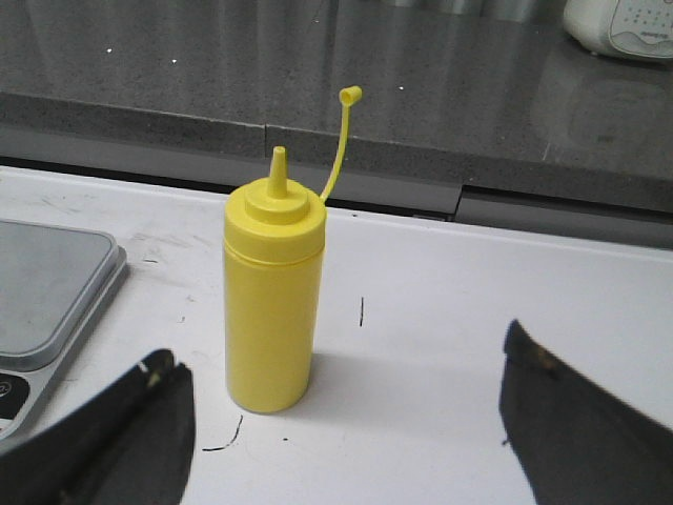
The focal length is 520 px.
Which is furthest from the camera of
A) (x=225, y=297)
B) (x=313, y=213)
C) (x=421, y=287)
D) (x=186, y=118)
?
(x=186, y=118)

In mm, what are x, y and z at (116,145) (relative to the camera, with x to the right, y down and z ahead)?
(-240, -105, 578)

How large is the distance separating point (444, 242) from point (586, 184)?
0.16m

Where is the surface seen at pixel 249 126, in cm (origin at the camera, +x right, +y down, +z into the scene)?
(-8.8, -12.0, 54.6)

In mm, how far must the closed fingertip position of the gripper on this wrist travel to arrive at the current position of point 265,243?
177

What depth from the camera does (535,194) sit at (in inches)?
22.38

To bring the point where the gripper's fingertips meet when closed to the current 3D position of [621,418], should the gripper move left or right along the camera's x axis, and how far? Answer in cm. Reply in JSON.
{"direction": "right", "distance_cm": 4.1}

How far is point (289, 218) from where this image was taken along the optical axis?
29.0 cm

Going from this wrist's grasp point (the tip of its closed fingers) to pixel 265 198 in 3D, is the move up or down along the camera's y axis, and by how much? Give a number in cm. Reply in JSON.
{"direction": "up", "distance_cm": 5.6}

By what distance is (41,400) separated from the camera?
1.191ft

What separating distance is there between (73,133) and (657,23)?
0.85 m

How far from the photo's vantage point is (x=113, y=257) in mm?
453

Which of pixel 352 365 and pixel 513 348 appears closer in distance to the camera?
pixel 513 348

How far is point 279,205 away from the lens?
29.0cm

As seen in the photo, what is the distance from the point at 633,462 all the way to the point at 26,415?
0.38 m

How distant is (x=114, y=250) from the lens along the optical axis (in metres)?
0.46

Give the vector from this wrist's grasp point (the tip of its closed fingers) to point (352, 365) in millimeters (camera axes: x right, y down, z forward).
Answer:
(13, 71, 309)

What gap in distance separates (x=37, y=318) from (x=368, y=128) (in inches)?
14.25

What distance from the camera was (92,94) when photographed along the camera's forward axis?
0.56m

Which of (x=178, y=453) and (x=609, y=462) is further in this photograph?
(x=178, y=453)

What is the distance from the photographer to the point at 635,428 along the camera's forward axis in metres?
0.08

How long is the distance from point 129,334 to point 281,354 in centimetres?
15.7

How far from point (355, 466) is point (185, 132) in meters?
0.38

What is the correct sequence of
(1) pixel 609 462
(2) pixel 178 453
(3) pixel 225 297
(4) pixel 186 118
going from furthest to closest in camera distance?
(4) pixel 186 118
(3) pixel 225 297
(2) pixel 178 453
(1) pixel 609 462

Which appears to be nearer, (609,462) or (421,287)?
(609,462)

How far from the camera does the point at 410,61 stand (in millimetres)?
769

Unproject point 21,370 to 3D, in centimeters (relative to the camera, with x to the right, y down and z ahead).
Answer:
(-21.8, 9.1, 36.6)
